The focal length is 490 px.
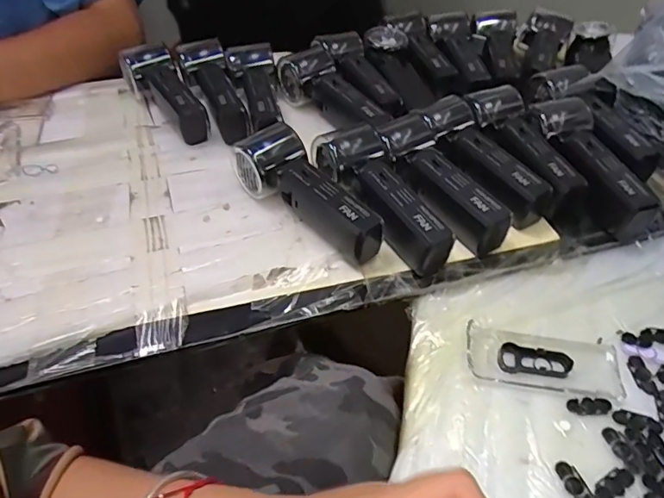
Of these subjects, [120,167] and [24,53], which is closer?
[120,167]

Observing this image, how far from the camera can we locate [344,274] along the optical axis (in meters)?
0.41

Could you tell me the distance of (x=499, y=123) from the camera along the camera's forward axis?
1.665 ft

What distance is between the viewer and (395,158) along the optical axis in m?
0.47

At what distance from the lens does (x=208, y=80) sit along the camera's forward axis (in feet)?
1.91

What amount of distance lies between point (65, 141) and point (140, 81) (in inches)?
4.30

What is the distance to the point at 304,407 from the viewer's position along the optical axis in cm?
35.3

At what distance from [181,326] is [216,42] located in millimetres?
390

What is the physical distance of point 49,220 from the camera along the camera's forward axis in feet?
1.50

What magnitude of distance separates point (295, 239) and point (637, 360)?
0.28 metres

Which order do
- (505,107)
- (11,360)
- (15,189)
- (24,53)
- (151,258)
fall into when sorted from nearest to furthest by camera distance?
(11,360), (151,258), (15,189), (505,107), (24,53)

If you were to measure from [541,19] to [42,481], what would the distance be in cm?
74.3

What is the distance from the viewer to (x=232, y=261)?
0.41m

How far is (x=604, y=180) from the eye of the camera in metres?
0.44

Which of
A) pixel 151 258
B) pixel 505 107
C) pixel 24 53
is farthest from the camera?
pixel 24 53

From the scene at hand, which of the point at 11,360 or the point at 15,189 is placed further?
the point at 15,189

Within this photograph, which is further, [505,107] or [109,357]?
[505,107]

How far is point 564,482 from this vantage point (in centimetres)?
30.6

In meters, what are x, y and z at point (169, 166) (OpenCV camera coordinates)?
(-0.166, -0.084, 0.505)

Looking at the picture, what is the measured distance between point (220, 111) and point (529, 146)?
312 millimetres

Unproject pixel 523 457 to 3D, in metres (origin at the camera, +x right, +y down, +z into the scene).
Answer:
(0.122, 0.134, 0.316)

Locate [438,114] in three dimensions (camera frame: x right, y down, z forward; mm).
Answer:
(110, -139, 508)

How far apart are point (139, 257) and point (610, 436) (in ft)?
1.25
